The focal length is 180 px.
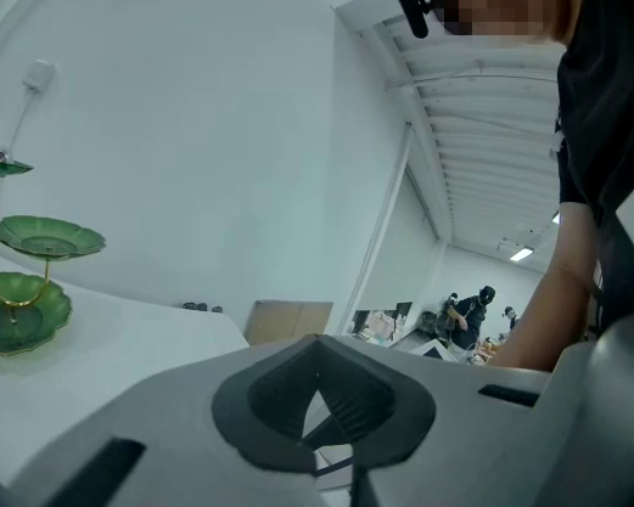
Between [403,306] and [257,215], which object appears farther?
[403,306]

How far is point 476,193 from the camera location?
2.146 m

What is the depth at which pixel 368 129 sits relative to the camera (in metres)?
1.044

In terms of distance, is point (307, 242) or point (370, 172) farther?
point (370, 172)

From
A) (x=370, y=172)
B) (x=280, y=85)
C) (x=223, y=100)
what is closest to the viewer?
(x=223, y=100)

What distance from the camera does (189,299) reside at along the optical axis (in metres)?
0.612

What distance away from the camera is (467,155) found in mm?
1587

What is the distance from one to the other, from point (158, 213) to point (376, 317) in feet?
8.713

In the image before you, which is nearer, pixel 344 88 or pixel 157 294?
pixel 157 294

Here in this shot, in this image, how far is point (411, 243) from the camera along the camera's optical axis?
270.1 centimetres

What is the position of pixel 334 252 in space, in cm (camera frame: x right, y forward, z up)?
(10.6, 114.2, 0.8)

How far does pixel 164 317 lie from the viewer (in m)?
0.377

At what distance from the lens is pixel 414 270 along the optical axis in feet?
10.610

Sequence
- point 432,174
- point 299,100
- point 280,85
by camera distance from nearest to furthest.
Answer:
point 280,85 < point 299,100 < point 432,174

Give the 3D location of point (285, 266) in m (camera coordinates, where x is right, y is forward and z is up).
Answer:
(-0.157, 0.904, -0.067)

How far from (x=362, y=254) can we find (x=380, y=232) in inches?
9.69

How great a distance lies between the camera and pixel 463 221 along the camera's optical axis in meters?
3.197

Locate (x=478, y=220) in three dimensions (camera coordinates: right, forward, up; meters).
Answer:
(3.073, 2.803, 0.587)

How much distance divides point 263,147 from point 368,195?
82.4cm

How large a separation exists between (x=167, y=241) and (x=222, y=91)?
55.5 cm

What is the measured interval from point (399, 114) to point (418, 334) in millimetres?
4939

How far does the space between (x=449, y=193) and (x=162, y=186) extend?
135.76 inches

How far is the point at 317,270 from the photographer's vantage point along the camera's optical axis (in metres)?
1.076
